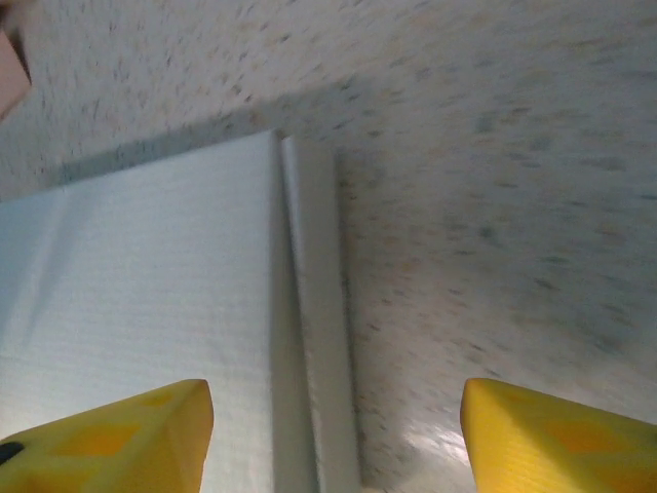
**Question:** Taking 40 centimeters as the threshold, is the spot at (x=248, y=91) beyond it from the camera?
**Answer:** No.

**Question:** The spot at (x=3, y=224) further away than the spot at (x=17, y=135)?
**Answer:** No.

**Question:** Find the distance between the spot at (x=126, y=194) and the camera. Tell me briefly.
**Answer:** 18.3 centimeters from the camera.

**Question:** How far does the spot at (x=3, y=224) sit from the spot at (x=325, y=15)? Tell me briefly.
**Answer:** roughly 20.4 centimeters

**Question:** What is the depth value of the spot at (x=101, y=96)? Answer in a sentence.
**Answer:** I'd say 20.7 centimeters.

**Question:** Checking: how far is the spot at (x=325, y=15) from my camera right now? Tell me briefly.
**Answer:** Looks like 13.9 centimeters.

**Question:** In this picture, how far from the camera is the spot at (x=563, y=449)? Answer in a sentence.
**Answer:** It's 6.1 centimeters away.

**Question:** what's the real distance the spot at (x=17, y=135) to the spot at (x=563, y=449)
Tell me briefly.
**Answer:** roughly 32.3 centimeters

